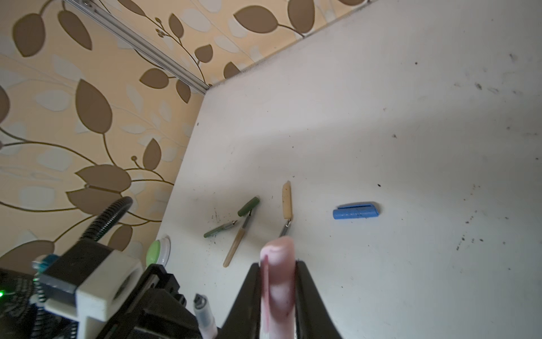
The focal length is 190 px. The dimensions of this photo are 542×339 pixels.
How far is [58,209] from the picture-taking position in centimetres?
54.1

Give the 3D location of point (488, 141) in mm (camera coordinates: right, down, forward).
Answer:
(220, -23, 198)

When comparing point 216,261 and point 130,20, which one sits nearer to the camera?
point 216,261

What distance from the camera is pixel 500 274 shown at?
0.544 ft

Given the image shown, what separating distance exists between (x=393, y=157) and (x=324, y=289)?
0.19 metres

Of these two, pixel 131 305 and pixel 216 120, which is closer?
pixel 131 305

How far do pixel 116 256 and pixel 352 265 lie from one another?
24.5cm

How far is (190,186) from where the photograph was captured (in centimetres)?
60.7

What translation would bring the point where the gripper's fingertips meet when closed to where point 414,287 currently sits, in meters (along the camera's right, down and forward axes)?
(0.144, 0.070, 0.105)

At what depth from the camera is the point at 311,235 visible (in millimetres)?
291

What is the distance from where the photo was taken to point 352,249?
0.815 feet

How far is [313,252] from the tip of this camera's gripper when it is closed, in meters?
0.21

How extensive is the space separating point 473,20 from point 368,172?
8.78 inches

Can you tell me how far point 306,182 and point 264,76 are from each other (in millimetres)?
339

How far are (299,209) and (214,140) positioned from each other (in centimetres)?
39.5

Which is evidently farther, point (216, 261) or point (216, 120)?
point (216, 120)

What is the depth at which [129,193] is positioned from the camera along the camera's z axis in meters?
0.66

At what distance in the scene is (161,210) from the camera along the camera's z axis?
0.73 metres

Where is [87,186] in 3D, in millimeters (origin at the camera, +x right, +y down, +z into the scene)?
(-587, 62, 583)

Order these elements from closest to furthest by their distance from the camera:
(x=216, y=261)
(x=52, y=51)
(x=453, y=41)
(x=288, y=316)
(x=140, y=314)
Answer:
(x=288, y=316)
(x=140, y=314)
(x=453, y=41)
(x=216, y=261)
(x=52, y=51)

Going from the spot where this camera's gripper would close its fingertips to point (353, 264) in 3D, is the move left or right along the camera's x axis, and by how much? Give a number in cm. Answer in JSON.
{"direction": "right", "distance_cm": 9.8}

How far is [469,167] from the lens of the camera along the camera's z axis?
201 millimetres

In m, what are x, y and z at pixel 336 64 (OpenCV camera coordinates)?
(0.115, -0.184, 0.372)

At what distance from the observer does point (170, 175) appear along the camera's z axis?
2.485 ft

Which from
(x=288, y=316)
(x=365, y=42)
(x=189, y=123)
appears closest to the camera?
(x=288, y=316)

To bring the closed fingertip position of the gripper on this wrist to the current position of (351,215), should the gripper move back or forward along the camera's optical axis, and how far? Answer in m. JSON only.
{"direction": "forward", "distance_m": 0.160}

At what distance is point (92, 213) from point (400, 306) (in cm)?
81.0
